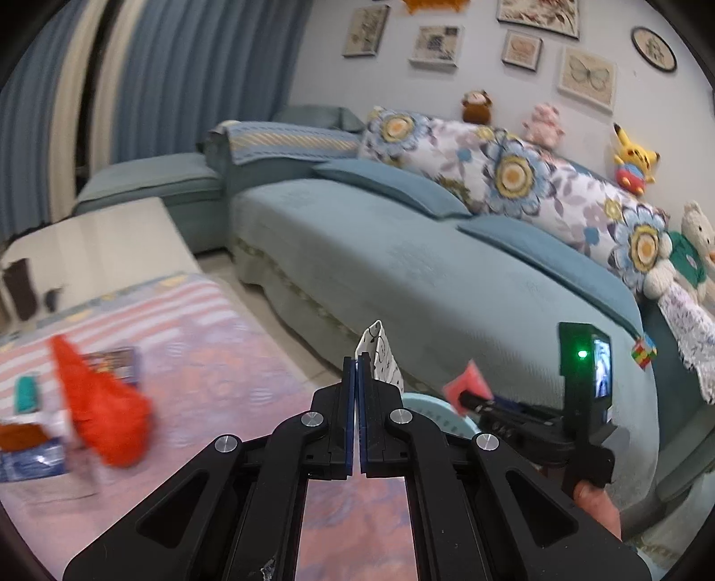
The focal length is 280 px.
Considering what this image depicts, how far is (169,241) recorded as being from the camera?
0.514 m

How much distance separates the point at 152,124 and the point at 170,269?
1857mm

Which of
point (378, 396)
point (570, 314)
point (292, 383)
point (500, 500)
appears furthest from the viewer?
point (570, 314)

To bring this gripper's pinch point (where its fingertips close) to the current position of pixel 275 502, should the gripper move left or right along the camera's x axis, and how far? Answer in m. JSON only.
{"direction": "left", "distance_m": 0.018}

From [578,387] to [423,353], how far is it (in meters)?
0.416

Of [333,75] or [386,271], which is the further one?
[333,75]

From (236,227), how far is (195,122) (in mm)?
1365

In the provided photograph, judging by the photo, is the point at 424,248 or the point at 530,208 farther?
the point at 530,208

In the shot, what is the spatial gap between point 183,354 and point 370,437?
0.291m

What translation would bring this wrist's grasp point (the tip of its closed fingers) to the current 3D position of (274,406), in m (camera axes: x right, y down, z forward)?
(-0.084, 0.076, 0.123)

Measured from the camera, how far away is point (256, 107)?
1786 millimetres

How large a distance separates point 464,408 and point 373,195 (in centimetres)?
82.5

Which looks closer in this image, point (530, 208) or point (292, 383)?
point (292, 383)

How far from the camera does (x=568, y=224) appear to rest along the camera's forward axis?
69.1cm

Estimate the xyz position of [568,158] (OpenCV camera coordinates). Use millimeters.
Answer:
(903, -587, 807)

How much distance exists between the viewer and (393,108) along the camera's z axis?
52.86 inches

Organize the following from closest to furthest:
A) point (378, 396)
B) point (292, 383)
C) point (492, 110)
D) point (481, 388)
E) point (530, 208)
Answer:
point (378, 396)
point (481, 388)
point (292, 383)
point (530, 208)
point (492, 110)

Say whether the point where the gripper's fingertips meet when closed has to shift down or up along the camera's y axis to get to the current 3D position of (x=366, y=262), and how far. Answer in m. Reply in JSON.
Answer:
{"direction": "up", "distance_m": 0.108}

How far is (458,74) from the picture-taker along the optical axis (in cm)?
102.2

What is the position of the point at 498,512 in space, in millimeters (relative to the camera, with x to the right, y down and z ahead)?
(31, 48, 41)

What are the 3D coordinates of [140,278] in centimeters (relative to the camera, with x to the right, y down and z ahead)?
(-38.5, -3.2, 37.7)

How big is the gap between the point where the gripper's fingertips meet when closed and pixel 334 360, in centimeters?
66.4

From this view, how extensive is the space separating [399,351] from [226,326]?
1.241ft

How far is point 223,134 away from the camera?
3.034 feet

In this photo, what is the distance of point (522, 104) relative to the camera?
87.6cm

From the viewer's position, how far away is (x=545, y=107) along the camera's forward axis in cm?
75.9

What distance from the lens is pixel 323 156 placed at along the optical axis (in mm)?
1123
